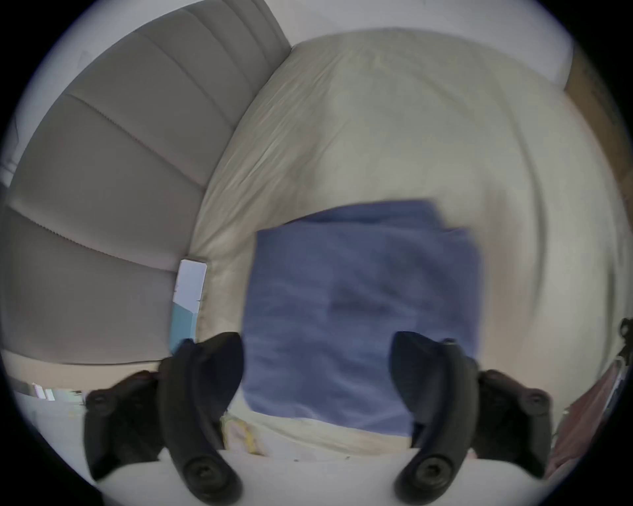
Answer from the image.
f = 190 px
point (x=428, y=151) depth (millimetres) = 191
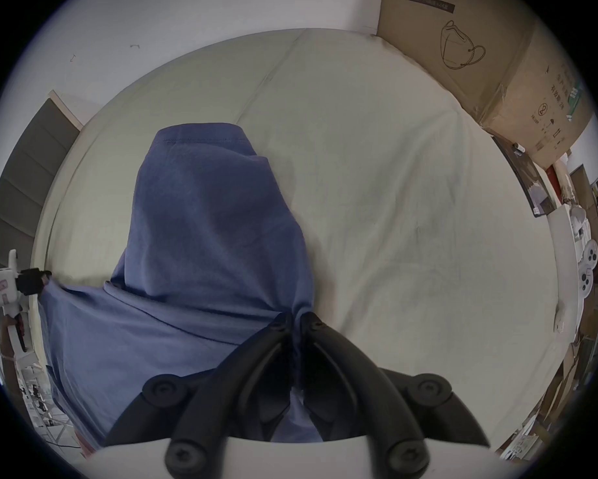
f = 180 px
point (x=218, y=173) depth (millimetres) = 117
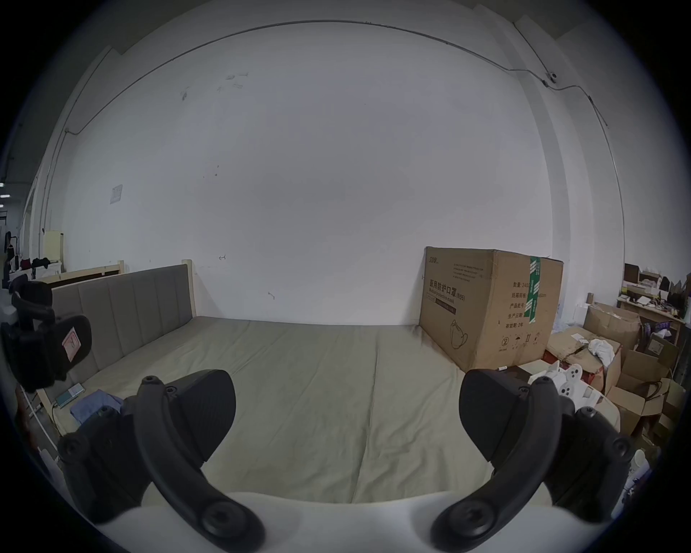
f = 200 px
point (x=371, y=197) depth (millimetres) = 1127
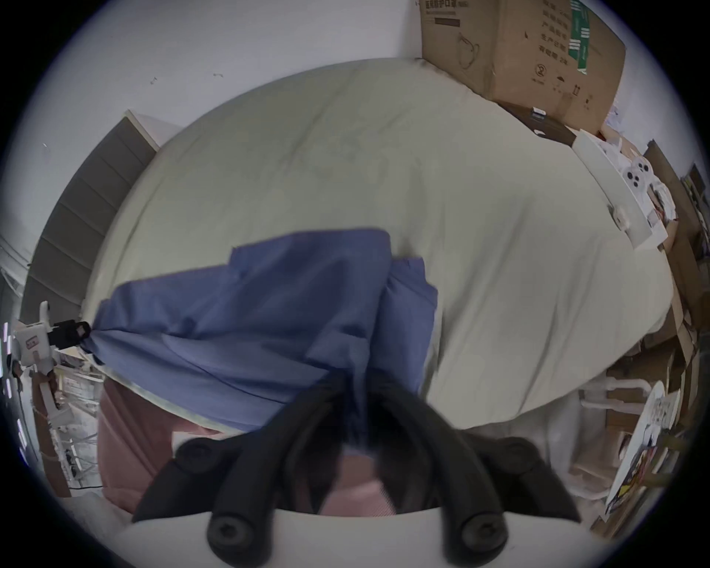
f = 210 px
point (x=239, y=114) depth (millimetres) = 449
